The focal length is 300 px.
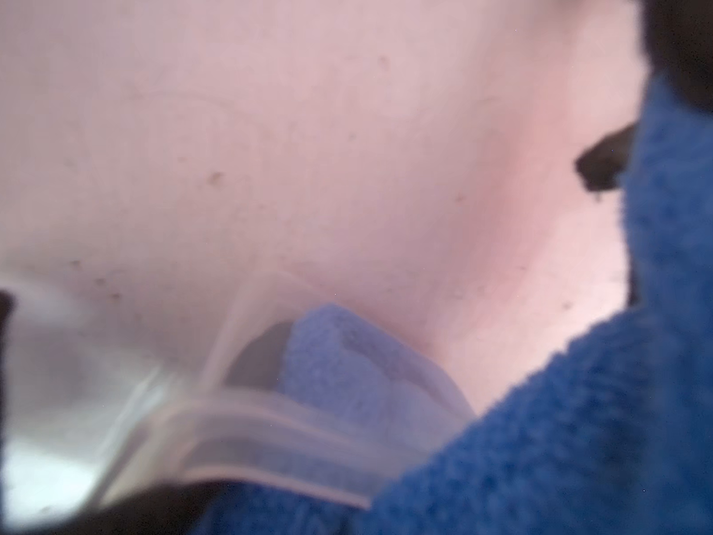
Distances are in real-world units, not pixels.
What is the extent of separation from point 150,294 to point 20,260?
0.031 meters

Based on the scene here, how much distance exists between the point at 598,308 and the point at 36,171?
0.158 m

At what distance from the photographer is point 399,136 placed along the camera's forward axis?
0.071 m

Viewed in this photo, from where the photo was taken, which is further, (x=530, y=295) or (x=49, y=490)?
(x=49, y=490)

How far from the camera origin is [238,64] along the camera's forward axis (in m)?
0.064

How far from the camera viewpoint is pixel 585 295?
3.68 inches

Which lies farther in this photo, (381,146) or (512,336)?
(512,336)

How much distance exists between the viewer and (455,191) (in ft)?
0.253

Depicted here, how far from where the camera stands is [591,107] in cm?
6.9

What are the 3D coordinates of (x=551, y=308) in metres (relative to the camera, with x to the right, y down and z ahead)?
(0.063, 0.012, 0.095)

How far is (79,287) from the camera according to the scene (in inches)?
3.23

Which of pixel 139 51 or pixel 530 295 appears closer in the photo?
pixel 139 51

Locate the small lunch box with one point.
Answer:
(250, 417)

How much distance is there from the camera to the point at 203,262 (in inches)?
3.20

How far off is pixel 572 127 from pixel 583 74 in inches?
0.41

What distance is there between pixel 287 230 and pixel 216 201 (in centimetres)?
1.8

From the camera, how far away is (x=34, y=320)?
0.085 metres

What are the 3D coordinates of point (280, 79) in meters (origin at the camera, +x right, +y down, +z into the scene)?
(-0.016, -0.038, 0.065)
